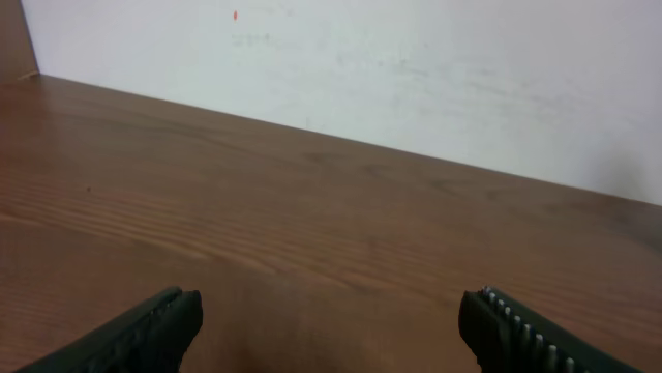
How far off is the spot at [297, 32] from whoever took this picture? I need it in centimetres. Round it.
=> 54
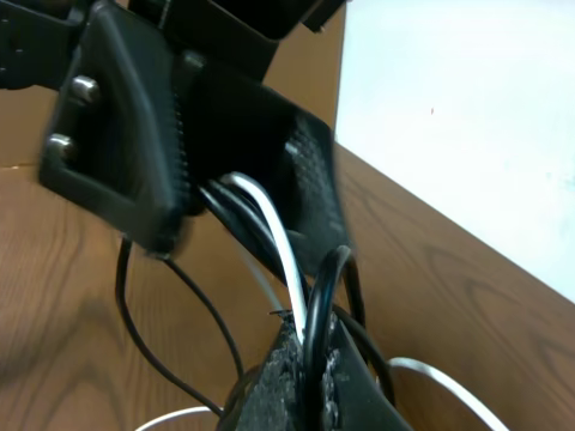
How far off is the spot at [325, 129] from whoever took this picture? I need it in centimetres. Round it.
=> 17
